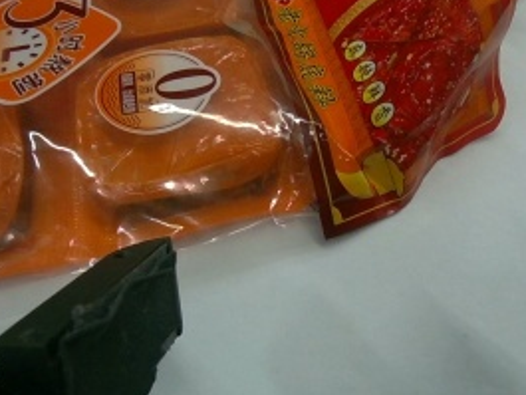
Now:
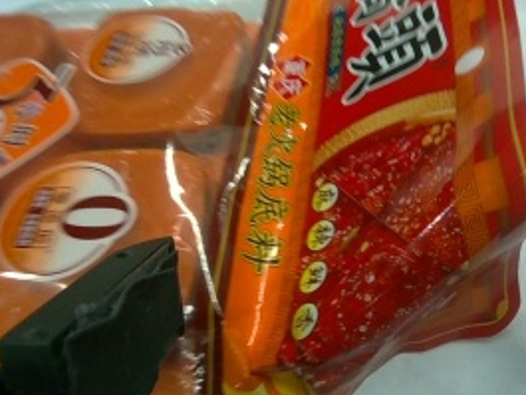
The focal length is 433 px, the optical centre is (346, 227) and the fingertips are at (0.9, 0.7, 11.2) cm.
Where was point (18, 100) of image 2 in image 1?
[49, 19]
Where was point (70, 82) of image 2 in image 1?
[92, 1]
